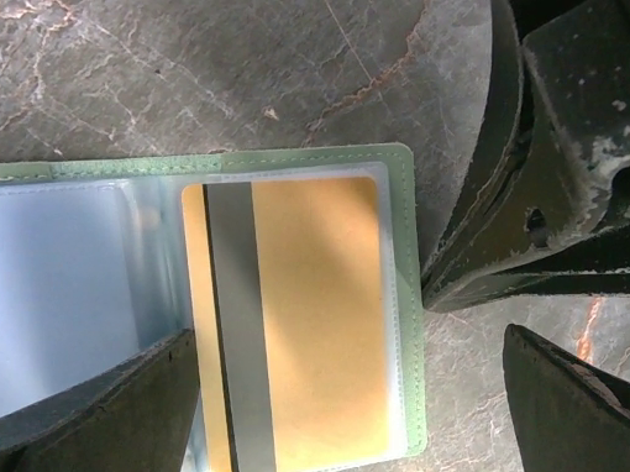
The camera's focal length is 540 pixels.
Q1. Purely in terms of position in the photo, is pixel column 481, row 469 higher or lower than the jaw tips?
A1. Lower.

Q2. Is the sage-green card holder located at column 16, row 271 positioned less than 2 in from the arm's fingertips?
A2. No.

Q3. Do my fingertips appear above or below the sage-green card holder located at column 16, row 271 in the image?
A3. Below.

